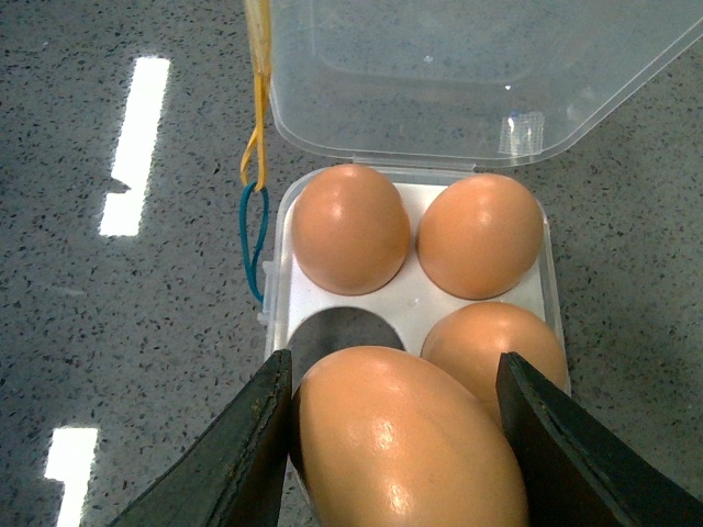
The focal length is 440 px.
how far behind the point at (514, 443), depth-wise, is the point at (92, 441)?
0.07 m
Is the camera more than 0.037 m away from the point at (472, 416)? Return a boolean.
True
Say how far the point at (182, 292) is from the point at (225, 271).
0.02 m
Which is the closer of the two, the point at (225, 271) or the point at (410, 511)?
The point at (410, 511)
From where this photo was taken, how far away is the point at (581, 254)?
0.20 m
depth of the point at (182, 292)
0.18 m
What's the distance between the point at (514, 443) and the point at (581, 254)?
0.14 m
